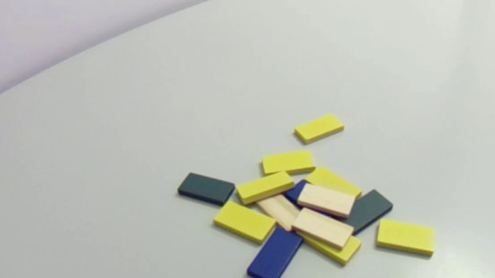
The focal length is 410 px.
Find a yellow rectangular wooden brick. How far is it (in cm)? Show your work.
Location: (236, 219)
Endpoints: (220, 211), (269, 232)
Size in pixels = √((269 - 220)² + (232 - 211)²) = 53 px
Real size ≈ 4.1 cm
Depth = focal length × real size / size in pixels = 410 × 4.1 / 53 = 31.7 cm
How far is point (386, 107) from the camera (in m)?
0.384
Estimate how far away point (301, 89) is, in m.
0.419
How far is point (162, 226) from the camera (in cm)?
31.0
